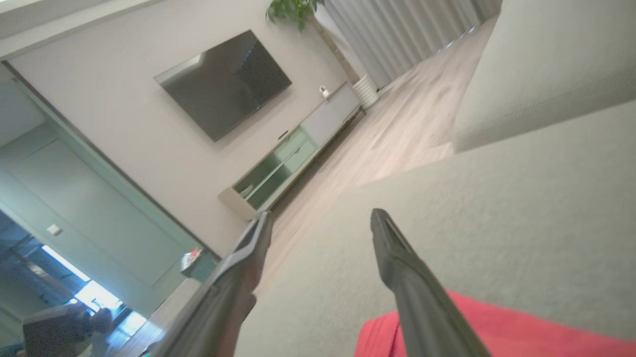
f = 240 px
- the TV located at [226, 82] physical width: 0.7m.
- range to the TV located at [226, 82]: 2.4m.
